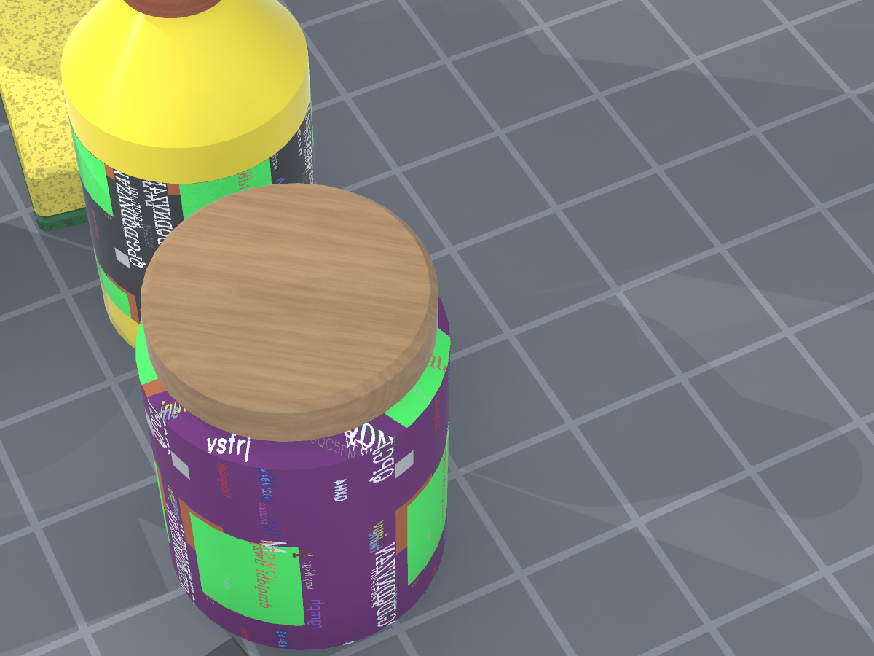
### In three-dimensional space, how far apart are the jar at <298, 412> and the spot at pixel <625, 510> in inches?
About 5.7 inches, straight-line.

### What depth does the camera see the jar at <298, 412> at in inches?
About 17.7 inches.

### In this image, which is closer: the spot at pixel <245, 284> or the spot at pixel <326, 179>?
The nearer one is the spot at pixel <245, 284>.

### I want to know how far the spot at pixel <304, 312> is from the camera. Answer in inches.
18.3 inches.

